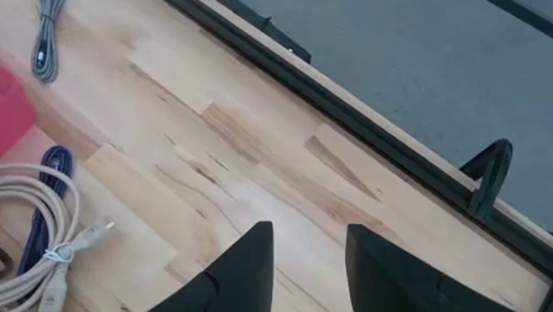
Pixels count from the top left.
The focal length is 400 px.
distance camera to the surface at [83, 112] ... 18 inches
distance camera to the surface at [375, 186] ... 18 inches
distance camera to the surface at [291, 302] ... 16 inches
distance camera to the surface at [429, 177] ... 18 inches
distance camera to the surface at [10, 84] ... 17 inches
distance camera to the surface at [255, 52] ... 20 inches
